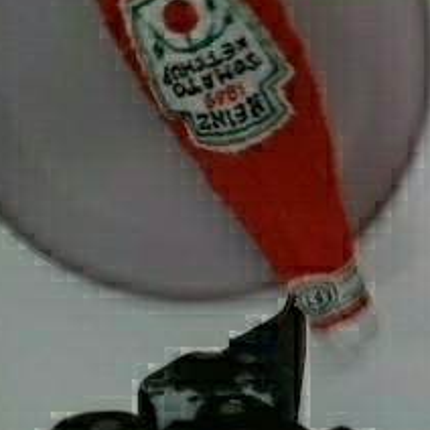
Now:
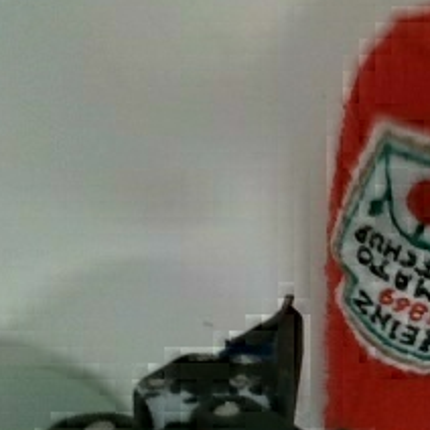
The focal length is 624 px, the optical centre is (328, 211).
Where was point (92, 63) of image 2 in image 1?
out of view
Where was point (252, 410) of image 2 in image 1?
on the gripper
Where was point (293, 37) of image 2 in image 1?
out of view
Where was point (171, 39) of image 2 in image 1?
out of view
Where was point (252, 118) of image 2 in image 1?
out of view
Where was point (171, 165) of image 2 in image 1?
out of view
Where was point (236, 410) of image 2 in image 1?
on the gripper
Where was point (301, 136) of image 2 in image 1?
out of view
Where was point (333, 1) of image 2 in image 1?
out of view
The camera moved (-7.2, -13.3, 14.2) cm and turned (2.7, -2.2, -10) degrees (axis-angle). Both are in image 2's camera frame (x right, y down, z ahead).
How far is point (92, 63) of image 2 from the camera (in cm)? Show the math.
In image 1: out of view, so can't triangulate
Estimated depth ≈ 20.4 cm
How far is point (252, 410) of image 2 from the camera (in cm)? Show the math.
In image 1: it moves with the camera, so can't triangulate
Estimated depth ≈ 10.0 cm
